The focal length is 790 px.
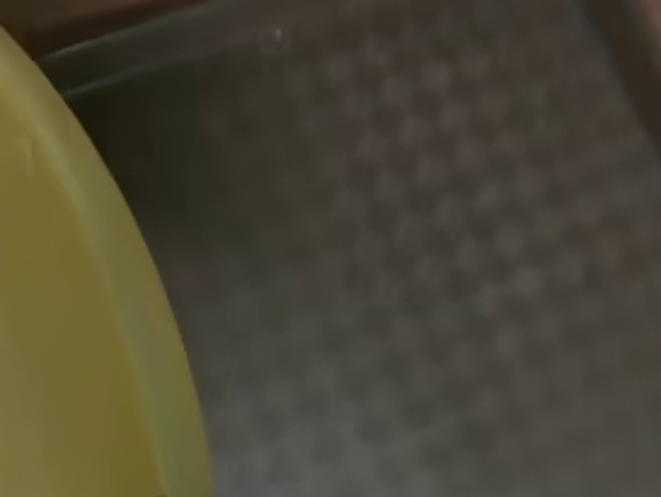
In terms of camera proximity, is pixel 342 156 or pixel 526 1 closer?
pixel 342 156

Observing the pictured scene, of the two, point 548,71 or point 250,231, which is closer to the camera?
point 250,231

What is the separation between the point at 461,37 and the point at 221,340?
158 mm

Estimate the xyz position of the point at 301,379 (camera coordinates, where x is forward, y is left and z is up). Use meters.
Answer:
(0.290, 0.012, -0.048)

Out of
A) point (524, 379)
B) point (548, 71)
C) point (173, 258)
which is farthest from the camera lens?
point (548, 71)

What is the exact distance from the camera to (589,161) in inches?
13.38

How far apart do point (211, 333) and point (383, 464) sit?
79 millimetres

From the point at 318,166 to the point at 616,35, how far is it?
14.2 centimetres

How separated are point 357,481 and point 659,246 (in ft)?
0.513

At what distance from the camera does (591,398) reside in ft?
1.050

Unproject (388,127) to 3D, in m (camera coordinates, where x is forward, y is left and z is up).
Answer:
(0.319, -0.021, 0.047)

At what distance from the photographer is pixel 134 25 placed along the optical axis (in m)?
0.297

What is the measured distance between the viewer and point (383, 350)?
0.986ft

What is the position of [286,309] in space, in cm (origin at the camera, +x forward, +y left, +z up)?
(29.4, 1.7, -2.3)

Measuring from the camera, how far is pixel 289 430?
0.935ft

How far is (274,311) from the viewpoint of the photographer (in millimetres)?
292

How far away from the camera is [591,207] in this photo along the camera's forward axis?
0.336 m

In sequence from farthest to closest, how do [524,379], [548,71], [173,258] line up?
1. [548,71]
2. [524,379]
3. [173,258]

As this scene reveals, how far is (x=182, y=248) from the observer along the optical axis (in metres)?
0.287

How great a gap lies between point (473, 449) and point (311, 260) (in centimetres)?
9.2

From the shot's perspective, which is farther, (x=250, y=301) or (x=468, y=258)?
(x=468, y=258)

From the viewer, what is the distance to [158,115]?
0.294 meters

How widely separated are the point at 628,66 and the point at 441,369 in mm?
152
